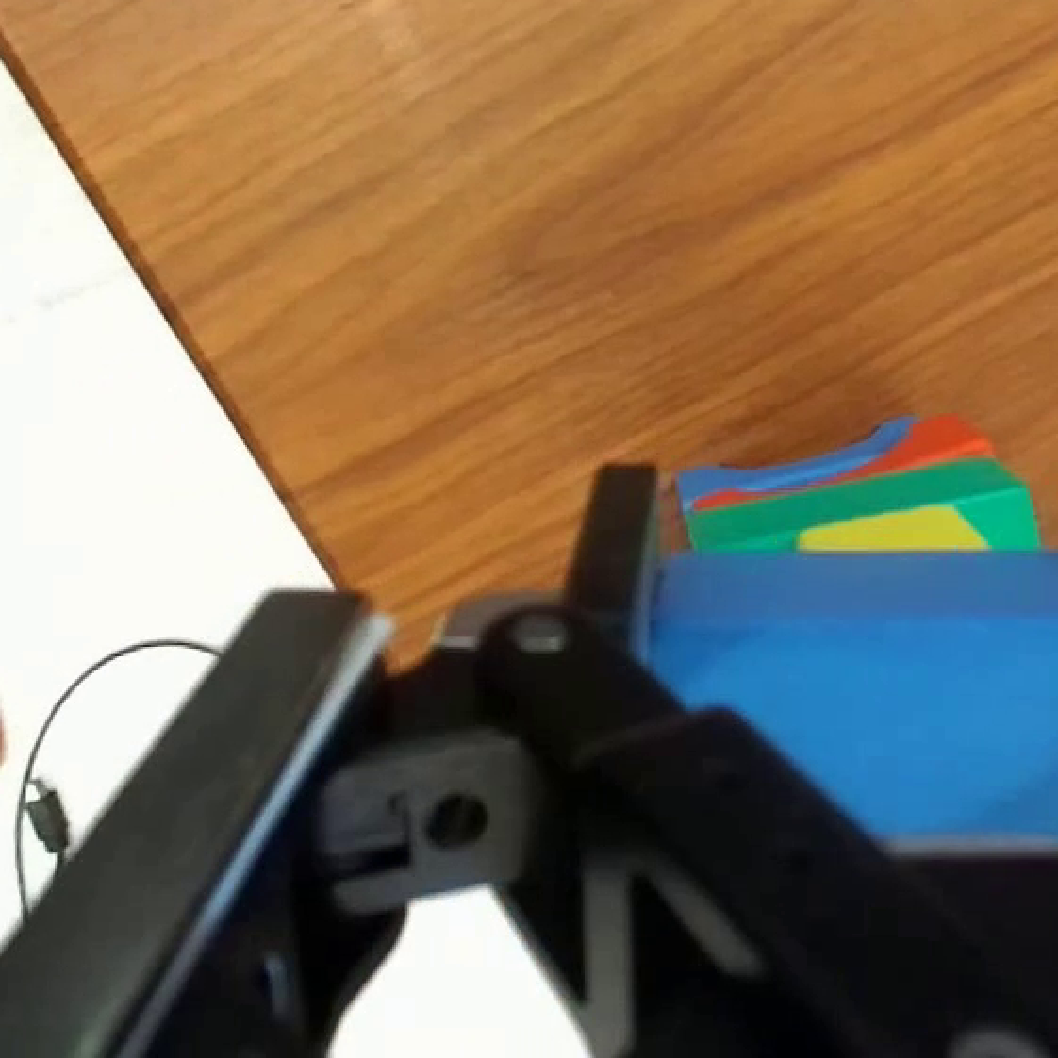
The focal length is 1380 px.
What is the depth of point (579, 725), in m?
0.103
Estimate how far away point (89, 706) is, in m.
1.069
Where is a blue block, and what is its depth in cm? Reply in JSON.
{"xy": [975, 687], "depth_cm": 14.1}
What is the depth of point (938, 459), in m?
0.272
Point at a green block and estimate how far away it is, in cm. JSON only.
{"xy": [966, 485], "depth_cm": 24.9}
